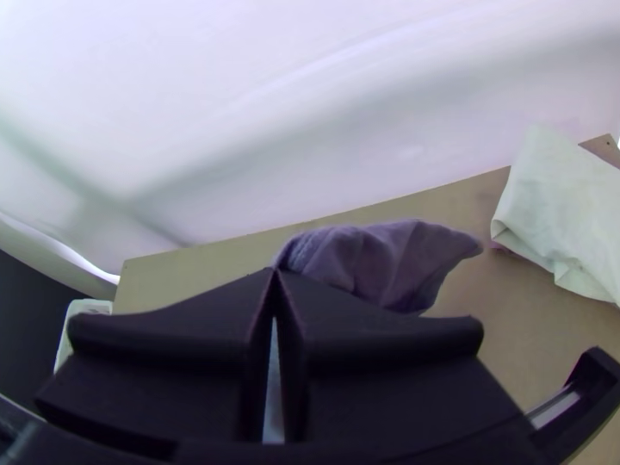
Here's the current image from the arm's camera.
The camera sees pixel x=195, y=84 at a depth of 0.36 m.
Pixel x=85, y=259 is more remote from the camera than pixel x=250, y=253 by 0.40 m.
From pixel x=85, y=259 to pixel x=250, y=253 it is 0.90 m.
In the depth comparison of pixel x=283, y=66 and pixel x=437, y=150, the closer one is pixel x=283, y=66.
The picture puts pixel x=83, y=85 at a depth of 0.32 m.
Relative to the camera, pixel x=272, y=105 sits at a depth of 0.41 m.
